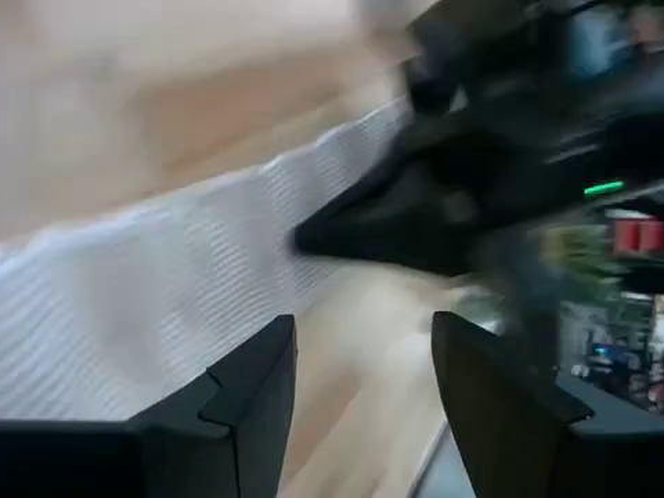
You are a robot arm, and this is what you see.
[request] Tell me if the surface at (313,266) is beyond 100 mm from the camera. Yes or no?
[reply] Yes
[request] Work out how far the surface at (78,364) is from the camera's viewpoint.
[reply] About 145 mm
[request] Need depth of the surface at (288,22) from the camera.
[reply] About 218 mm
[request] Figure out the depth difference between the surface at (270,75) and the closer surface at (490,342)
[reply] About 123 mm
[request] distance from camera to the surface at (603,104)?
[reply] About 165 mm
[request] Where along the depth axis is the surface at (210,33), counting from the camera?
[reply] About 181 mm
